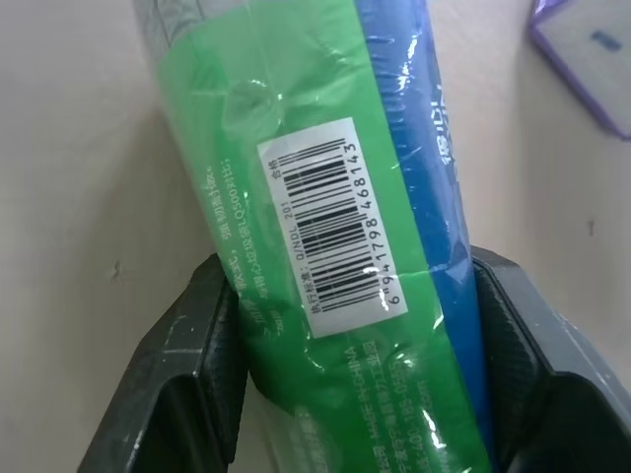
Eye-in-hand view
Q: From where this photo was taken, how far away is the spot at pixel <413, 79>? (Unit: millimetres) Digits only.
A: 62
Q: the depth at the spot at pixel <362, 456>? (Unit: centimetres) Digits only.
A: 6.5
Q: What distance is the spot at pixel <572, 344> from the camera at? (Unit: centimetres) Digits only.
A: 5.9
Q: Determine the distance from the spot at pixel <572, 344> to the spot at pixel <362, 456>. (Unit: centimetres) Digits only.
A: 3.8
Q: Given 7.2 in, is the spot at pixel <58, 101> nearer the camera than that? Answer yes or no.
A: Yes.
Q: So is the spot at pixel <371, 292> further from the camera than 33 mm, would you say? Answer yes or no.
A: Yes.
